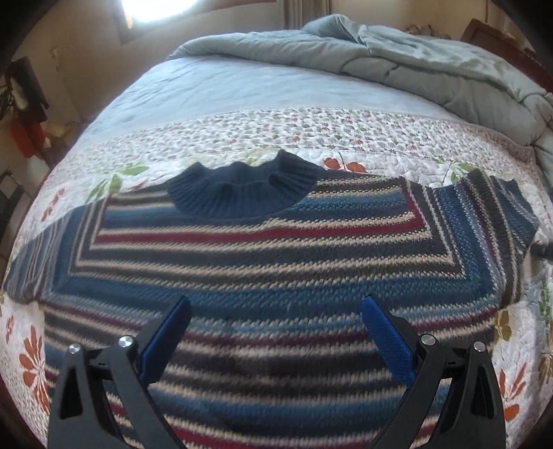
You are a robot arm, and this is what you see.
How far into the scene is the striped sweater @ (262, 262), counting from the camera in metres? Digits only. (Use "n/a" if it's out of view.) 0.179
At what distance from the camera does the spot at pixel (180, 349) appear in metres? Digits only. 0.140
Let me know the depth of the spot at pixel (238, 77). (in metres) Digits only. 0.533
How far apart, point to point, are the floral quilt @ (214, 137) and the spot at pixel (304, 333) in metres? Digits only. (Use "n/a" if it's out of view.) 0.326
